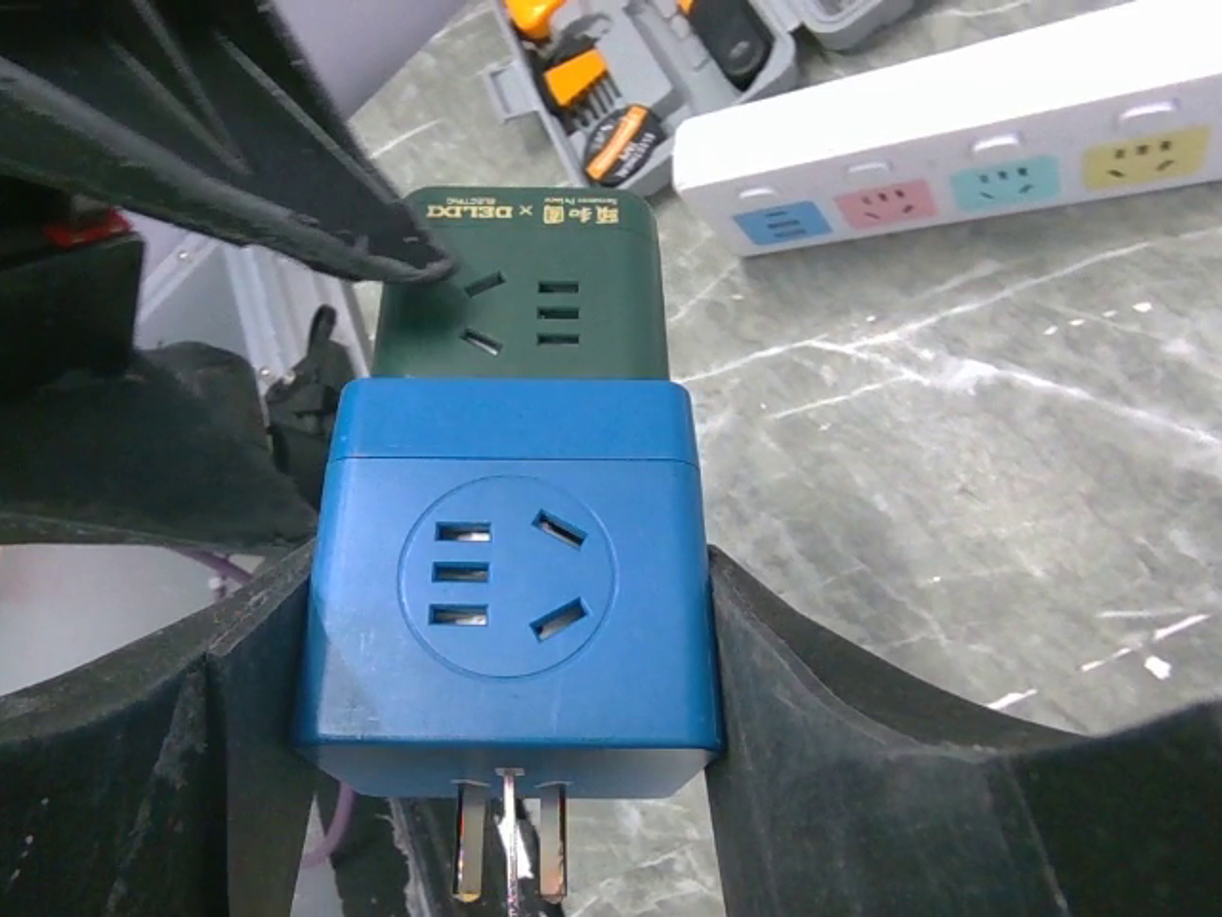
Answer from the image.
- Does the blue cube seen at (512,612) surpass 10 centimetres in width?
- No
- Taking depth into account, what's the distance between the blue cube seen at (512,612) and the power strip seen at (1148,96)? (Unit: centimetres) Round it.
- About 27 centimetres
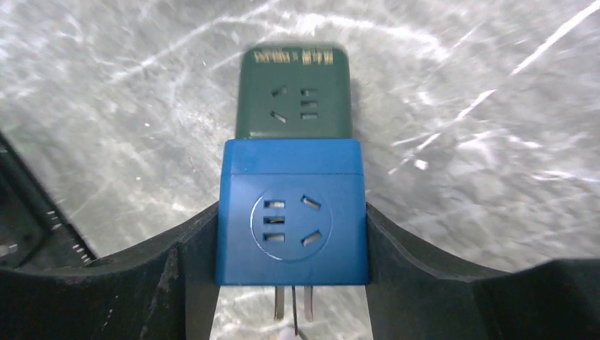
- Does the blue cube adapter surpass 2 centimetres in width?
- Yes
